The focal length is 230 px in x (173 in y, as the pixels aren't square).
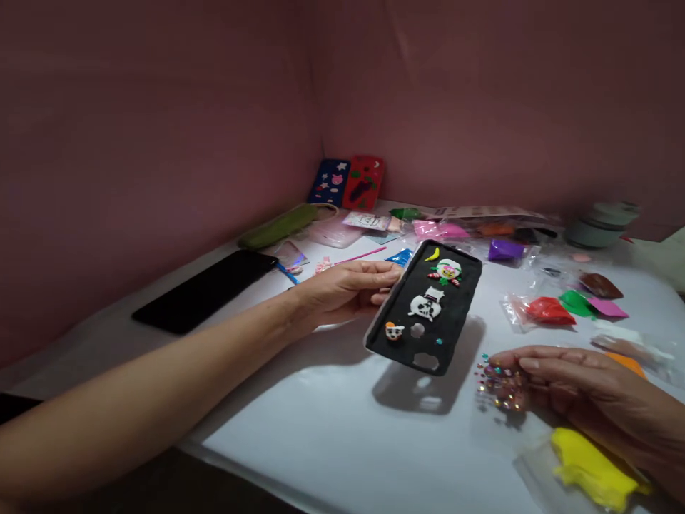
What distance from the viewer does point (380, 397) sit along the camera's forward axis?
0.200m

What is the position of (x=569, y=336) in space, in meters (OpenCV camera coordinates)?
(0.270, 0.128, 0.225)

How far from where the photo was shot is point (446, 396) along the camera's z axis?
194 mm

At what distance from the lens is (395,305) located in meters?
0.199

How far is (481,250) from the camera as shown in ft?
1.199

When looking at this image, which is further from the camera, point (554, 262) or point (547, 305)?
point (554, 262)

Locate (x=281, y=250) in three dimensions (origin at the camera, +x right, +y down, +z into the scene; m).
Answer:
(-0.102, -0.016, 0.419)

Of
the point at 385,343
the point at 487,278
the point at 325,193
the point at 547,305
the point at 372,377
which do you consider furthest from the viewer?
the point at 325,193

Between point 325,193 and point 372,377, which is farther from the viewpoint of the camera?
point 325,193

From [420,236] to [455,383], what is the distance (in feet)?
0.965

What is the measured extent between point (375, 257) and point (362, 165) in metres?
0.312

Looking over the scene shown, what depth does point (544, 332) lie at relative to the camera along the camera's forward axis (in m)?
0.232

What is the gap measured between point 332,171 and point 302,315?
490mm

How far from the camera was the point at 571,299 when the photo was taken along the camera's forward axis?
0.855 ft

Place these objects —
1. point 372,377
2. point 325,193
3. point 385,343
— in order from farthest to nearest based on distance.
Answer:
point 325,193, point 372,377, point 385,343

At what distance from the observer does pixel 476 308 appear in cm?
27.0

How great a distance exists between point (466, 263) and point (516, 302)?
11.9 cm

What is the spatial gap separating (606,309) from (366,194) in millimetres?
487

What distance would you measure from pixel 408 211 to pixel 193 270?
1.187 feet

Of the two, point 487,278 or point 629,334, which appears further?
point 487,278

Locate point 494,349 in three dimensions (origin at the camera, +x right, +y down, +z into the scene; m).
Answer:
(0.167, 0.136, 0.223)

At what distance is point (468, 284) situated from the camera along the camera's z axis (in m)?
0.210

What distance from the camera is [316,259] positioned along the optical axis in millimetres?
382
